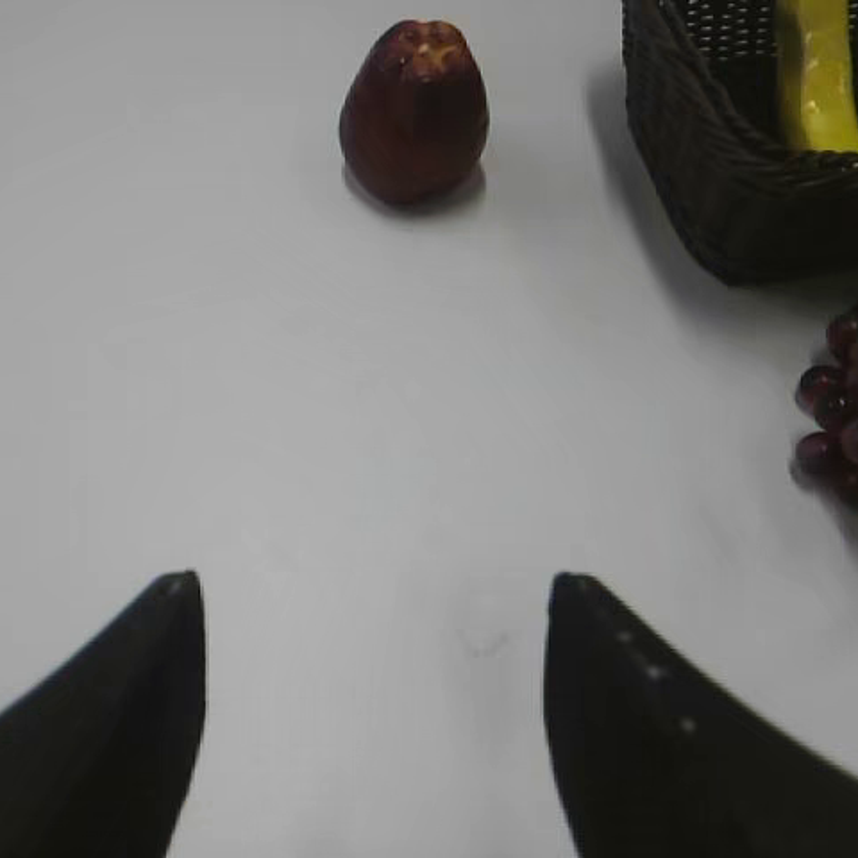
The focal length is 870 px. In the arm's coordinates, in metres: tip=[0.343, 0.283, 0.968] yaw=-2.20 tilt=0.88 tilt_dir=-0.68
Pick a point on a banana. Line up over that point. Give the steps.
Banana: pixel (821, 72)
Going straight down, the gripper lands at: (327, 802)
Error right in the image ~ 0.221 m
Error up in the image ~ 0.313 m
Image right, in the arm's axes = (cos(yaw), sin(yaw)) = (cos(-2.20), sin(-2.20)) = (-0.589, -0.808)
Image up, in the arm's axes = (-sin(yaw), cos(yaw)) = (0.808, -0.589)
Move = error right * image right + error up * image up = 0.221 * (-0.589, -0.808) + 0.313 * (0.808, -0.589) = (0.123, -0.363) m
Goal = tip + move = (0.343, 0.283) + (0.123, -0.363) = (0.466, -0.080) m
Distance to move = sqrt(0.123**2 + (-0.363)**2) = 0.383 m
Lined up to begin with (within 0.02 m)? 0.383 >= 0.02, so no
